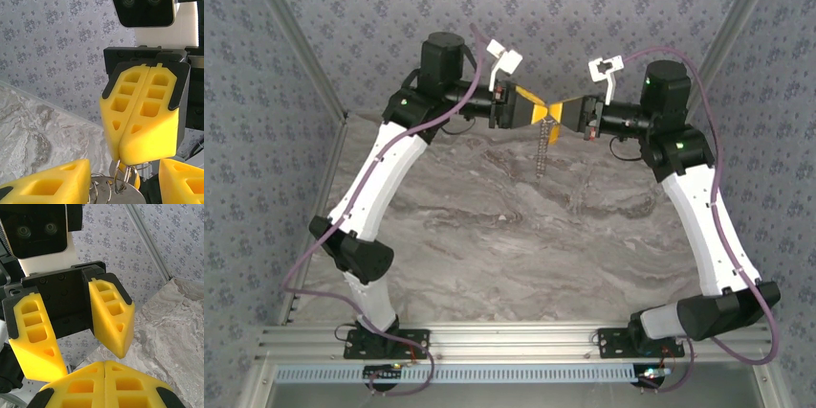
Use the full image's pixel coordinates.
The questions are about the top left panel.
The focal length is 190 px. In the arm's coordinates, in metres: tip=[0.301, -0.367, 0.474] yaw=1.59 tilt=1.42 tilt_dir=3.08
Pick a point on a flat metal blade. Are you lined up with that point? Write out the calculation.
Flat metal blade: at (124, 200)
Where the gripper would land, going straight down: (104, 192)
Offset right in the image ≈ 0.014 m
Offset up in the image ≈ 0.000 m
Image right, in the arm's axes = (cos(yaw), sin(yaw)) = (cos(1.59), sin(1.59)) = (-0.019, 1.000)
Image up, in the arm's axes = (-sin(yaw), cos(yaw)) = (-1.000, -0.019)
Move = offset right · image right + offset up · image up = 0.014 · (-0.019, 1.000) + 0.000 · (-1.000, -0.019) = (0.000, 0.014) m
Goal = tip + move = (0.301, -0.367) + (0.000, 0.014) = (0.301, -0.353) m
Distance to move = √(0.000² + 0.014²) = 0.014 m
Lined up (within 0.02 m)? 0.014 < 0.02, so yes
